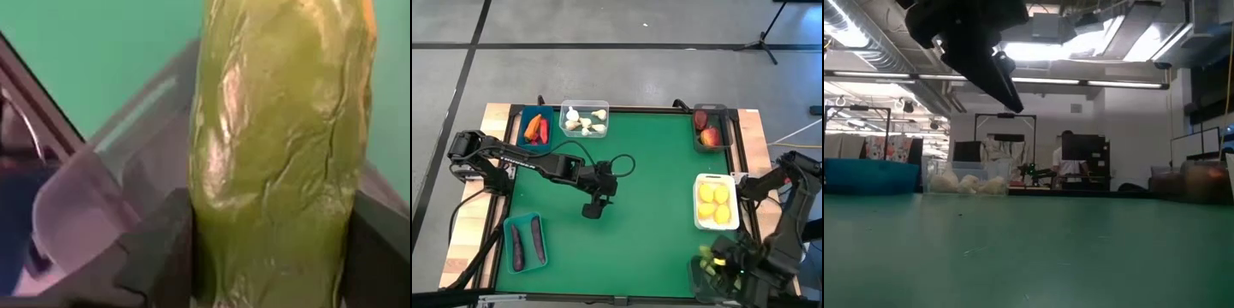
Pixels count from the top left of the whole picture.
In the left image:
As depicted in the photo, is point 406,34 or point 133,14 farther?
point 133,14

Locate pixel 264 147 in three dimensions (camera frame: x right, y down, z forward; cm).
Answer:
(1.1, -0.1, 7.9)

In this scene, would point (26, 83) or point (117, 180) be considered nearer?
point (117, 180)

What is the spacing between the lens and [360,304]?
9.3cm

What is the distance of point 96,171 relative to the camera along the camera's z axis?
211 mm

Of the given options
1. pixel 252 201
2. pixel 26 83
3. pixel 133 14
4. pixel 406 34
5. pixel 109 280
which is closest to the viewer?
pixel 109 280

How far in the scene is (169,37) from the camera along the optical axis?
269 millimetres

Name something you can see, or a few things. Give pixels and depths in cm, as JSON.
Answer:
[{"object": "basket", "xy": [103, 191], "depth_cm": 21.5}]

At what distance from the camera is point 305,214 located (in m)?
0.08

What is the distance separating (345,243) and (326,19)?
0.04 metres

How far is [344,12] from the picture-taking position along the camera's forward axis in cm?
7.4

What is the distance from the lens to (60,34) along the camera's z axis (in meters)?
0.28

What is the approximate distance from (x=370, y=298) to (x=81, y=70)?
244 millimetres

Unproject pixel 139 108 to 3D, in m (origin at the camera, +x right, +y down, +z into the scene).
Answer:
(-0.030, -0.022, 0.203)

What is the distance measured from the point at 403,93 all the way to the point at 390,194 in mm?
61

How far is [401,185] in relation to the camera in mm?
260

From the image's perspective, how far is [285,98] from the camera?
0.08 m
